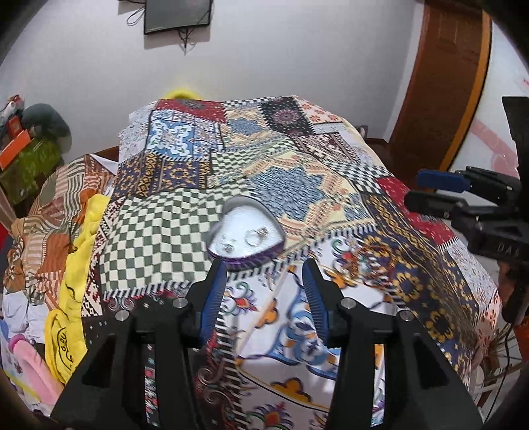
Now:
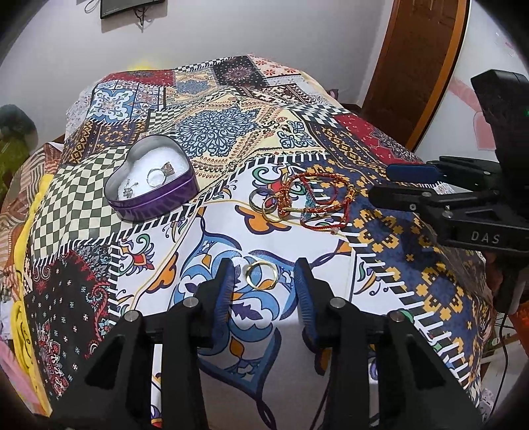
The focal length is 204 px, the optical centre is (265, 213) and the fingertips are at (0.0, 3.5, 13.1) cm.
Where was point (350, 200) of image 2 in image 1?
[392, 267]
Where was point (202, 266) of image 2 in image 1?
[306, 311]
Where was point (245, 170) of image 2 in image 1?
[325, 241]
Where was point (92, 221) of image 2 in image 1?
[185, 265]
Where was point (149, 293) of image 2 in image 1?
[257, 328]
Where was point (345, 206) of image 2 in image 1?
[389, 272]
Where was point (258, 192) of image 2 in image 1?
[337, 260]
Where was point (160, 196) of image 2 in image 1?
[259, 255]
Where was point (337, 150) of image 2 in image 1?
[381, 218]
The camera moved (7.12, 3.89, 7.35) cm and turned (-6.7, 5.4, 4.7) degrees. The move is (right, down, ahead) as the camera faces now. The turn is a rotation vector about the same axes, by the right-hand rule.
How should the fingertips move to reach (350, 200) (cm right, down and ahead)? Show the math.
In image 1: (392, 267)
Lens distortion: too large to triangulate
Estimated depth ≈ 16.0 cm
Right of the camera ≈ 7.2 cm
Down from the camera ≈ -1.0 cm
Offset = (right, down, depth) − fingertips = (7.2, -1.0, 16.0) − (0.0, 3.5, 13.1) = (7.2, -4.5, 2.9) cm
Between the fingers? no
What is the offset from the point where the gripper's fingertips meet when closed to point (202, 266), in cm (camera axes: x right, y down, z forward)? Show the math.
In image 1: (306, 311)
Lens distortion: too large to triangulate
Estimated depth ≈ 12.5 cm
Right of the camera ≈ -4.1 cm
Down from the camera ≈ 3.5 cm
Offset = (right, down, depth) − fingertips = (-4.1, 3.5, 12.5) − (0.0, 3.5, 13.1) = (-4.1, 0.0, -0.6) cm
Between the fingers? maybe
